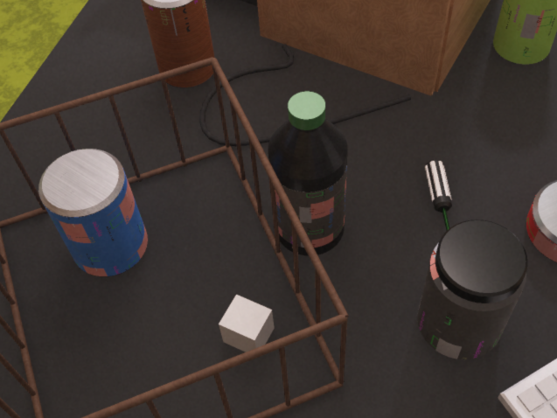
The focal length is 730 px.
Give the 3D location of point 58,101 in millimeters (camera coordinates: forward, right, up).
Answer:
(842, -251, 123)

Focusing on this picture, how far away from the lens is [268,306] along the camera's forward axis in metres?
0.678

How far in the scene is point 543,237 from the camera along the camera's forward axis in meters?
0.674

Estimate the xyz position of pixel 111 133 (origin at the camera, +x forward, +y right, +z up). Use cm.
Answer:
(81.0, -18.4, 8.3)

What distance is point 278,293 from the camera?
0.685 metres

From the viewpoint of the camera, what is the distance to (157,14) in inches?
29.71

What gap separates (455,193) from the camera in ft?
2.429

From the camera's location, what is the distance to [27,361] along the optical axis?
651 millimetres

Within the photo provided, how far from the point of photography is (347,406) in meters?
0.619

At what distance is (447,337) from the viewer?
0.608 metres

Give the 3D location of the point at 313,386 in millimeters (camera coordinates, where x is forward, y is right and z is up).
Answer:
(631, 31, -154)

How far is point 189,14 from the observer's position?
759 mm
